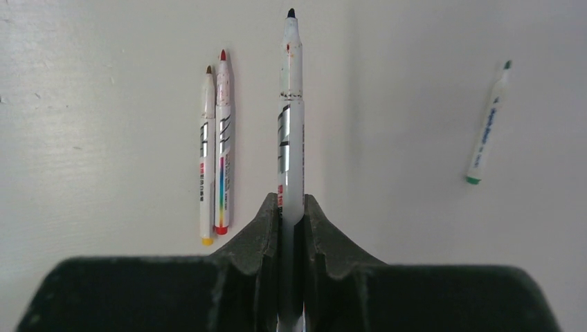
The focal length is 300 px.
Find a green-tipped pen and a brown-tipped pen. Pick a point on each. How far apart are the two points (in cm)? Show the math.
Green-tipped pen: at (486, 128), depth ~ 27.4 cm
Brown-tipped pen: at (206, 152), depth ~ 21.3 cm
Gap across the image ~ 24.2 cm
Depth gap = 27.4 - 21.3 = 6.1 cm
Total distance = sqrt(gap across the image**2 + depth gap**2) = sqrt(24.2**2 + 6.1**2) = 25.0 cm
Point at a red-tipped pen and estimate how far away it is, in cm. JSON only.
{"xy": [223, 145], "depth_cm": 21.3}
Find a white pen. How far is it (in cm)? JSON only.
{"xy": [291, 117], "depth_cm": 10.8}
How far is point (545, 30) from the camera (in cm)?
25.7
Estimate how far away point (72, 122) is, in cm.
18.9
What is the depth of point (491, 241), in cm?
32.6
